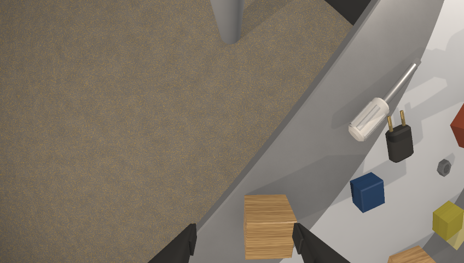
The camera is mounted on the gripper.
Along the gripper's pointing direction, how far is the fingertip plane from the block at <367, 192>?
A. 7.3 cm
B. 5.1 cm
B
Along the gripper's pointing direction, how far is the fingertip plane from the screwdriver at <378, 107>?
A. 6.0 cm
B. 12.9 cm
A
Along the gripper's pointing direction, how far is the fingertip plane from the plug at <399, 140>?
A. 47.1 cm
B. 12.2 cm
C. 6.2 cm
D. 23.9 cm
C
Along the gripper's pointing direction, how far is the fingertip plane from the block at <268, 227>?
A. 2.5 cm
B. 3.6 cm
A
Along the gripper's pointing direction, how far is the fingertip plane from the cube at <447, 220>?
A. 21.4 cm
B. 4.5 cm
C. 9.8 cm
B
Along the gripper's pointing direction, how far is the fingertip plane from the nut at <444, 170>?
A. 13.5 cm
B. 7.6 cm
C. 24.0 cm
B
